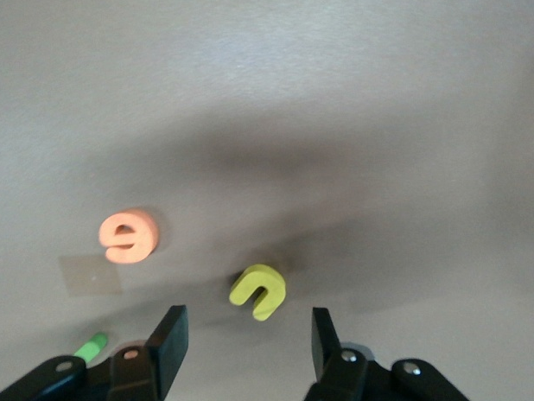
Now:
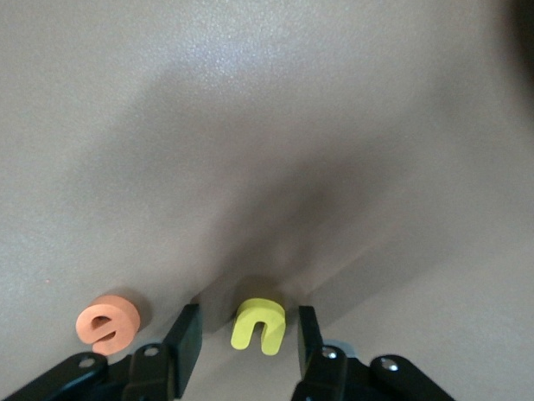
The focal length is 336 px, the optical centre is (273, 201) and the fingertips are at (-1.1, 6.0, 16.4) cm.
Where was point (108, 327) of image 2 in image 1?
[128, 238]
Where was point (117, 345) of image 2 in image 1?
[130, 257]
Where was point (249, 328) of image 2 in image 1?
[250, 289]
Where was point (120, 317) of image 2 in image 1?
[143, 233]
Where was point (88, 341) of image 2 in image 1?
[106, 244]
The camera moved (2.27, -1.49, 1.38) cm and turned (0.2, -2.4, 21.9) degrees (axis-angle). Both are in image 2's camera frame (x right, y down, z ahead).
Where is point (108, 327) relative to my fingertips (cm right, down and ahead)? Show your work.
Match in image 1: (128, 238)
Lens distortion: small
Without the rotation = (128, 238) rotated by (-0.2, 2.4, -21.9) degrees = (168, 287)
Parallax in x = 168 - 108 = 60 px
Pixels from centre = 168 - 273 = -105 px
Depth = (focal length * move right - pixels from centre * move ahead) / parallax = (336 * 2.27 - (-105) * 1.38) / 60 = (762.72 - (-144.9)) / 60 = 907.62 / 60 = 15.1 cm
Right of the camera = (x - centre x) * depth / focal length = (108 - 273) * 15.1 / 336 = -7.4 cm
Down from the camera = (y - centre y) * depth / focal length = (327 - 201) * 15.1 / 336 = 5.7 cm
From the fingertips = (right, down, depth) - fingertips = (-7.4, 5.7, 15.1) - (-1.1, 6.0, 16.4) = (-6.3, -0.3, -1.3) cm
Would closing now pinch that exact spot? no
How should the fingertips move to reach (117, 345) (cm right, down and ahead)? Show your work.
Match in image 1: (130, 257)
Lens distortion: small
Without the rotation = (130, 257) rotated by (-0.2, 2.4, -21.9) degrees = (177, 303)
Parallax in x = 177 - 117 = 60 px
Pixels from centre = 177 - 273 = -96 px
Depth = (focal length * move right - pixels from centre * move ahead) / parallax = (336 * 2.27 - (-96) * 1.38) / 60 = (762.72 - (-132.48)) / 60 = 895.2 / 60 = 14.9 cm
Right of the camera = (x - centre x) * depth / focal length = (117 - 273) * 14.9 / 336 = -6.9 cm
Down from the camera = (y - centre y) * depth / focal length = (345 - 201) * 14.9 / 336 = 6.4 cm
From the fingertips = (right, down, depth) - fingertips = (-6.9, 6.4, 14.9) - (-1.1, 6.0, 16.4) = (-5.8, 0.4, -1.5) cm
Would closing now pinch that exact spot? no
